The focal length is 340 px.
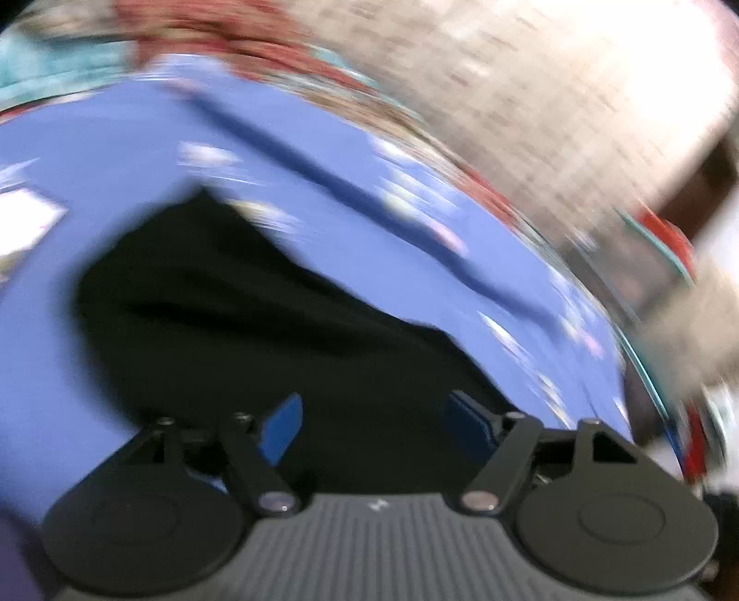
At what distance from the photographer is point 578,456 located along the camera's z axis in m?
0.07

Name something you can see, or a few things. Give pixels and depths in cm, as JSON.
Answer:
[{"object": "pale curtain", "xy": [554, 93], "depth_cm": 106.7}, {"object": "pants", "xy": [277, 333], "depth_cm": 27.5}]

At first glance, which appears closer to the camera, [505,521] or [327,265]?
[505,521]

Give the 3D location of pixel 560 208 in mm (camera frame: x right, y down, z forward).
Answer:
(873, -521, 1419)

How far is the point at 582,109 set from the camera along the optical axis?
1085 mm

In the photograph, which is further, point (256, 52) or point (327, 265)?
point (256, 52)

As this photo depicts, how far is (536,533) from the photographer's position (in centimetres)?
4.8

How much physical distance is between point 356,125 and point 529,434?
705mm

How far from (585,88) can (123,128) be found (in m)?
1.59

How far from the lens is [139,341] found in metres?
0.19

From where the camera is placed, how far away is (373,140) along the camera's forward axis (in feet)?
2.09

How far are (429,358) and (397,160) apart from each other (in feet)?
1.46

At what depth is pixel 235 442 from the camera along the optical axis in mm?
79

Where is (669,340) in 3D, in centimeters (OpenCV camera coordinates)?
(92.5, 7.4, 79.5)

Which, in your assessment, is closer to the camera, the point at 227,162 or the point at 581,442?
the point at 581,442

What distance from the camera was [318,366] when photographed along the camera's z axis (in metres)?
0.29

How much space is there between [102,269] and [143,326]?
61 mm

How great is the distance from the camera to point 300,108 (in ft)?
1.89
